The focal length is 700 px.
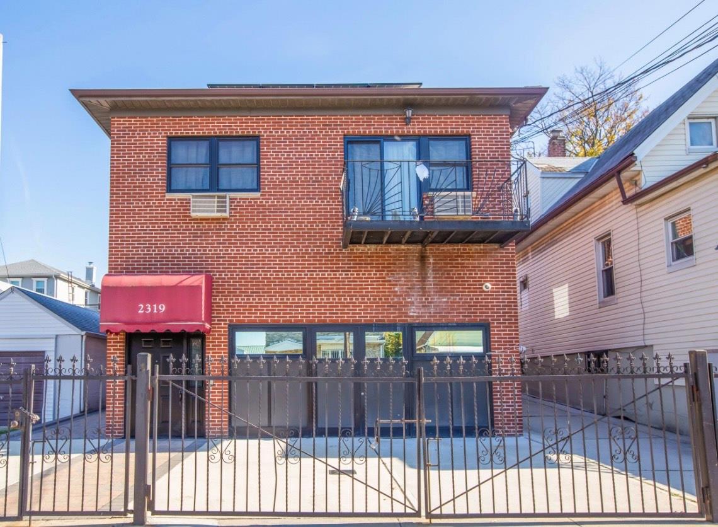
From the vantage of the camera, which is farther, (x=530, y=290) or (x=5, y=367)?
(x=530, y=290)

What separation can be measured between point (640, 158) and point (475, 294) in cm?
433

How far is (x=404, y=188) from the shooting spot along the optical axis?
13391 mm

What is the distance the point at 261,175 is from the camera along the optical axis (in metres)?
13.4

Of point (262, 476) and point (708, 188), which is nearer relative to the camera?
point (262, 476)

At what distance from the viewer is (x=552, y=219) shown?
17.9m

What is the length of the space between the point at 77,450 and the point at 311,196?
6.09m

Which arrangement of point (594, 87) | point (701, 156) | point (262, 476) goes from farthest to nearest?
point (594, 87) → point (701, 156) → point (262, 476)

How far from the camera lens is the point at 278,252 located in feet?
43.3

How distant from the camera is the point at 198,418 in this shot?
1292cm

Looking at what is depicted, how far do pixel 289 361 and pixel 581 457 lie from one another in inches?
192

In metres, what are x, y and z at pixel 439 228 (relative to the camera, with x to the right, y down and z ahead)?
(1.38, -0.60, 11.98)

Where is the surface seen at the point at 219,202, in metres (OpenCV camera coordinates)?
(-2.65, -1.15, 13.22)

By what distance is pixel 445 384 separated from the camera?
12.8 metres

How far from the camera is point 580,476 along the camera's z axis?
920 centimetres

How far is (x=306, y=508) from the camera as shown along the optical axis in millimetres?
7418

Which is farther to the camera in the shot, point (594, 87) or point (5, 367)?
point (594, 87)

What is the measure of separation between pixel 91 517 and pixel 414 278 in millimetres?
7573

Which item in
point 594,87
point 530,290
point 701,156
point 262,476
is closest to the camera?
point 262,476

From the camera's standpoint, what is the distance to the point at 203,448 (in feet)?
38.0

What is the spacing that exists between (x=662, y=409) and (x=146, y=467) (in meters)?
5.06

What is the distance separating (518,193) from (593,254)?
451 centimetres

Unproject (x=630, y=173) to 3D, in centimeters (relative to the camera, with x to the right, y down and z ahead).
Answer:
(552, -184, 1416)
